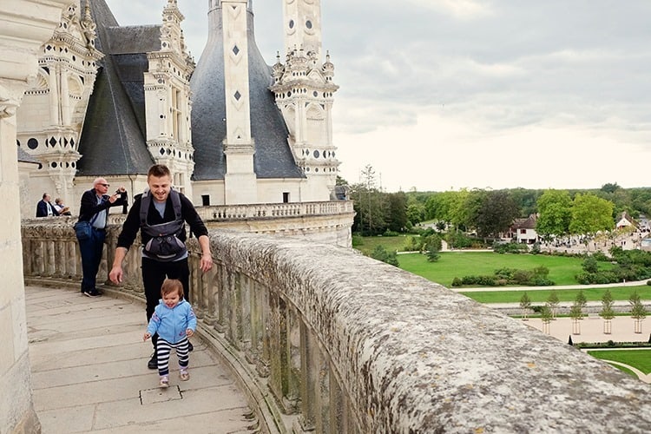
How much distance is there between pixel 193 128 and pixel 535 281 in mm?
41049

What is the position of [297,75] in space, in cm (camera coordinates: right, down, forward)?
(-163, -815, 3173)

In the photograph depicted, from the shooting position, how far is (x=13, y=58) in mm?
2529

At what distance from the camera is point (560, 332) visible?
121 feet

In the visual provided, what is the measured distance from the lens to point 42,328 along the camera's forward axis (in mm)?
5602

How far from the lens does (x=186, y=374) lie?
3.87 meters

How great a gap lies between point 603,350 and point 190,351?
1323 inches

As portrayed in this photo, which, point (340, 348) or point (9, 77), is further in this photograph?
point (9, 77)

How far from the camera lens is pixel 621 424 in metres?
0.83

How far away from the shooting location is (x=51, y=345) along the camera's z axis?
16.1ft

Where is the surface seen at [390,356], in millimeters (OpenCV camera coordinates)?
(137, 294, 1159)

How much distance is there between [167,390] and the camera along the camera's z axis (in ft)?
12.3

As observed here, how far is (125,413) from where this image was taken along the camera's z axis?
338 cm

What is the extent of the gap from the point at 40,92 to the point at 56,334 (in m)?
20.4

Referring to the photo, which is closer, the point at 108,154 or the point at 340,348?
the point at 340,348

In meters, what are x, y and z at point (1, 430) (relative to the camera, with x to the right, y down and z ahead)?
(-1.45, 0.95, 2.45)

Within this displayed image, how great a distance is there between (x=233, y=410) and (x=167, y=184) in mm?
1732

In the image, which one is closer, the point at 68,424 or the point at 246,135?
the point at 68,424

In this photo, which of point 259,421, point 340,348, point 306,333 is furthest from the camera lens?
point 259,421

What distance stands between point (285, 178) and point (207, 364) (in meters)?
27.3

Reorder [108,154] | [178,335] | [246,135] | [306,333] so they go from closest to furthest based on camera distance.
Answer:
[306,333] → [178,335] → [108,154] → [246,135]

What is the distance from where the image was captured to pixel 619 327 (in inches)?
1549

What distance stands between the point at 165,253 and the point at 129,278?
3.43m
